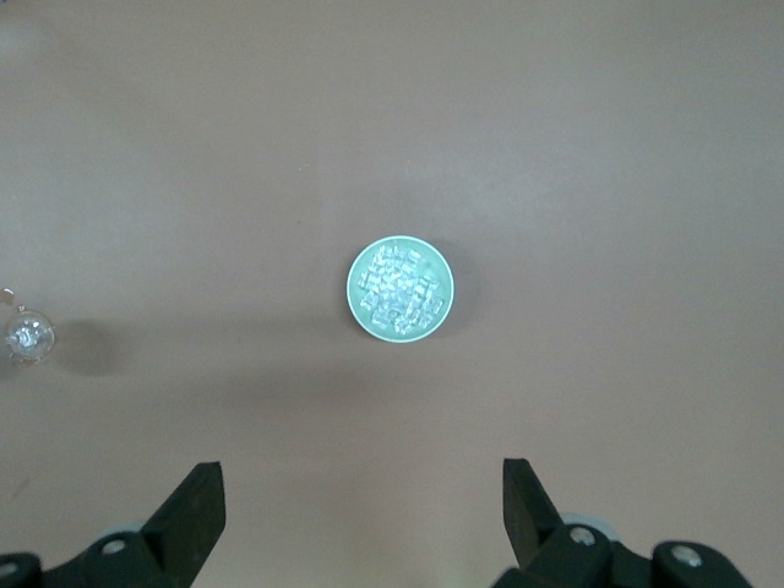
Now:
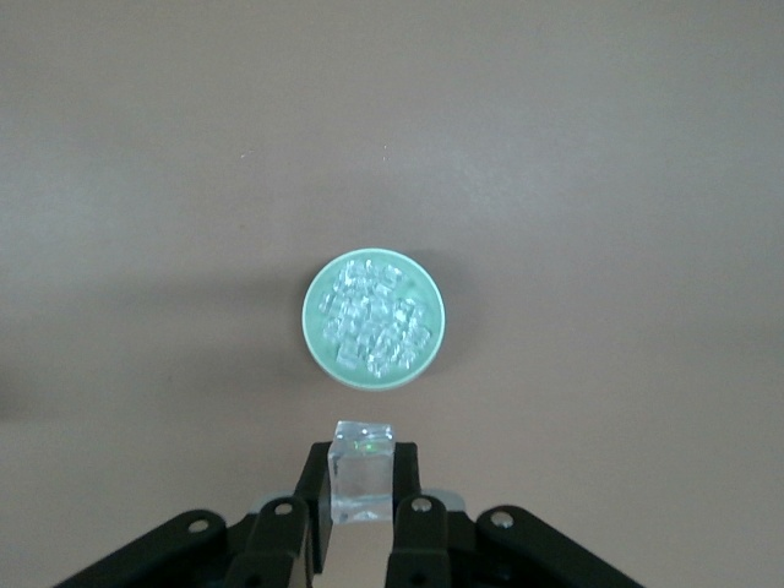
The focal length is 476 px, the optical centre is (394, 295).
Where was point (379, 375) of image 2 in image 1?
[403, 333]
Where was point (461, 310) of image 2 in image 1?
[466, 285]
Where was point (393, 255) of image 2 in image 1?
[415, 241]
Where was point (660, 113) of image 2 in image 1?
[616, 134]
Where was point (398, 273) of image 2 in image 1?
[418, 256]
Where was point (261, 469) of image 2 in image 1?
[310, 413]
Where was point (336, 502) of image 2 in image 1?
moved
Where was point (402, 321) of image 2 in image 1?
[421, 293]
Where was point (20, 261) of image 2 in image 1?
[130, 249]
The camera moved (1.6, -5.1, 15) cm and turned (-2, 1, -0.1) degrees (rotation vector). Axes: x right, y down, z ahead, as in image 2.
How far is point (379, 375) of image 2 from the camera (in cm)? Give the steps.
In image 1: (403, 333)
Lens distortion: small
With the camera's turn undone = (403, 333) rotated by (2, -1, 0.1) degrees = (395, 316)
Shift in y = 316 - 375 = -59 px
Pixels from centre = 316 - 295 = 21 px
Depth = (focal length * move down - pixels from centre * move ahead) / shift = (476 * (-5.1) - 21 * 15) / (-59) = (-2427.6 - 315) / (-59) = -2742.6 / (-59) = 46.5 cm
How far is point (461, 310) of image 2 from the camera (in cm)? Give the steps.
In image 1: (466, 285)
Lens distortion: small
With the camera's turn undone = (466, 285) rotated by (2, -1, 0.1) degrees = (458, 269)
Shift in y = 269 - 310 = -41 px
Pixels from centre = 269 - 295 = -26 px
Depth = (focal length * move down - pixels from centre * move ahead) / shift = (476 * (-5.1) - (-26) * 15) / (-41) = (-2427.6 - (-390)) / (-41) = -2037.6 / (-41) = 49.7 cm
